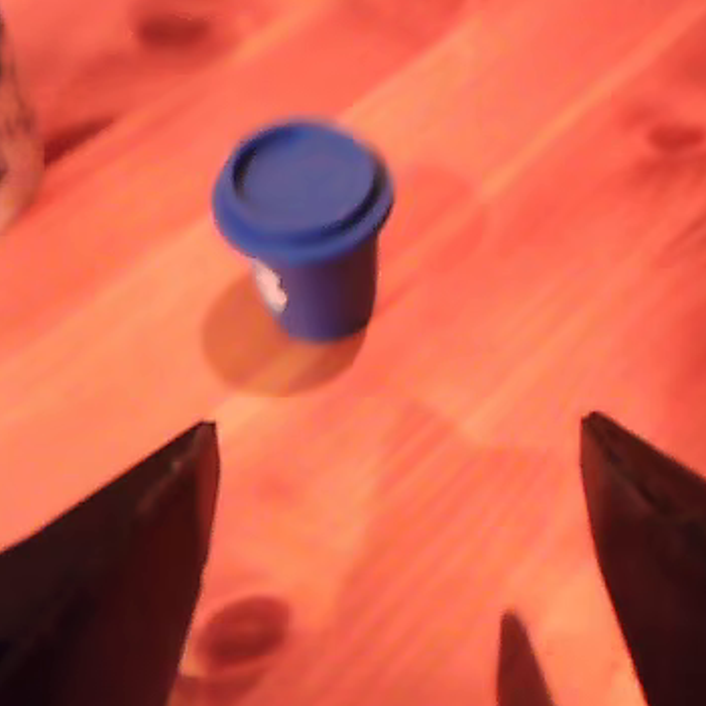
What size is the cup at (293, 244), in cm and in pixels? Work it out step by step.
Real span ≈ 4.3 cm
Endpoints: (280, 320), (316, 122)
Span in the image = √((316 - 280)² + (320 - 122)²) = 201 px
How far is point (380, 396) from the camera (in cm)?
19.1
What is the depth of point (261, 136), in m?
0.18
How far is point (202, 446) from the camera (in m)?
0.12
